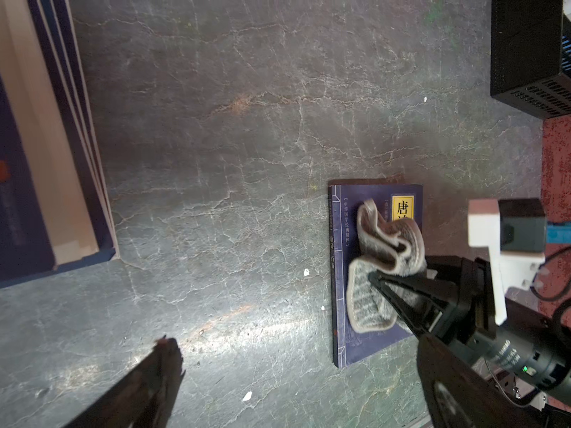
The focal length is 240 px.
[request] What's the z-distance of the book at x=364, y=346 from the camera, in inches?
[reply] 10.7
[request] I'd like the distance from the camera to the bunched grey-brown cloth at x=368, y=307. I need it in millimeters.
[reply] 268
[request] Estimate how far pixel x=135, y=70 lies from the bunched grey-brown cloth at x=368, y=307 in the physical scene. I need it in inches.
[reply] 11.7
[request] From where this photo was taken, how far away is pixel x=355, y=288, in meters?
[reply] 0.256
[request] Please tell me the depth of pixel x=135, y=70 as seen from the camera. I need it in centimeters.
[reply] 18.0
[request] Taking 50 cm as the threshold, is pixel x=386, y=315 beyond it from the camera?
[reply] No
